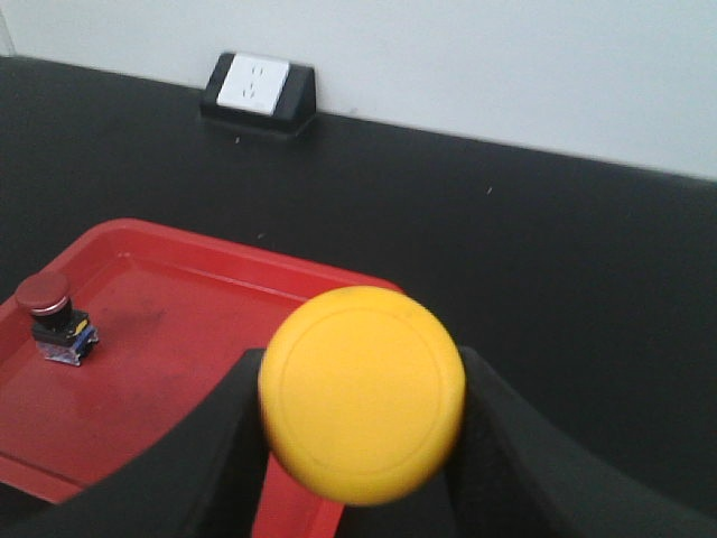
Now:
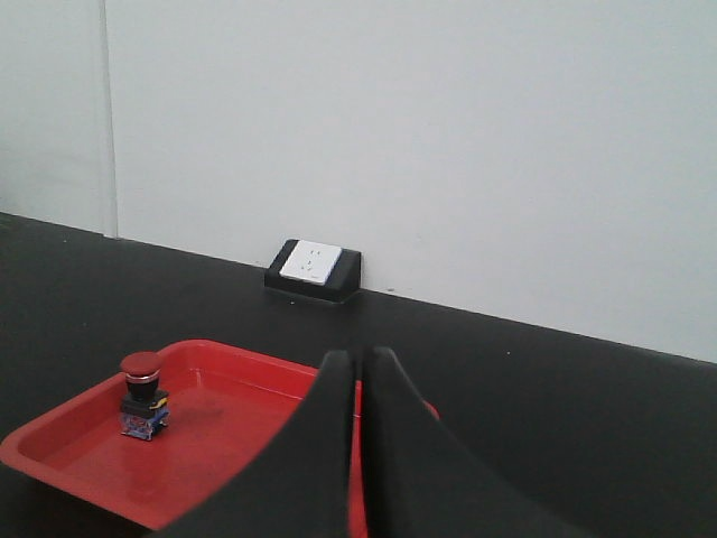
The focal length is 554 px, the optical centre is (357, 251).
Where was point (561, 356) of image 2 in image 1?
[549, 190]
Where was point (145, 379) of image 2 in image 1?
[51, 309]
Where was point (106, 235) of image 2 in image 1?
[2, 53]
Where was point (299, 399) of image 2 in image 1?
[252, 288]
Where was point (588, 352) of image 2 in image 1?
[579, 180]
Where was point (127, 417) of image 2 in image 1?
[45, 345]
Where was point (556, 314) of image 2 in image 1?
[545, 133]
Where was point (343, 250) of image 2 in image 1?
[291, 66]
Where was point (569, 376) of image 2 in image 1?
[557, 217]
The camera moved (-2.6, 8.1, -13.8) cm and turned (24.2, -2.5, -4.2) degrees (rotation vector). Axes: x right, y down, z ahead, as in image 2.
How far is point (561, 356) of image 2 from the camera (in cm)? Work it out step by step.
Same point in image 1: (549, 190)
Lens distortion: small
Corrected for the turn = (549, 190) rotated by (-24.2, 2.5, 4.2) degrees = (583, 448)
Parallax in y = 448 - 356 = 92 px
Pixels from centre = 448 - 251 = 197 px
Depth = (focal length × move down - pixels from centre × move ahead) / parallax = (554 × 8.1 - 197 × (-13.8)) / 92 = (4487.4 - (-2718.6)) / 92 = 7206 / 92 = 78.3 cm
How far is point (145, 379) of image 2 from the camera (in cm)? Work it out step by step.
Same point in image 1: (51, 309)
Lens distortion: small
Corrected for the turn = (51, 309) rotated by (-24.2, 2.5, 4.2) degrees = (30, 541)
Parallax in y = 541 - 379 = 162 px
Pixels from centre = 541 - 251 = 290 px
Depth = (focal length × move down - pixels from centre × move ahead) / parallax = (554 × 8.1 - 290 × (-13.8)) / 162 = (4487.4 - (-4002)) / 162 = 8489.4 / 162 = 52.4 cm
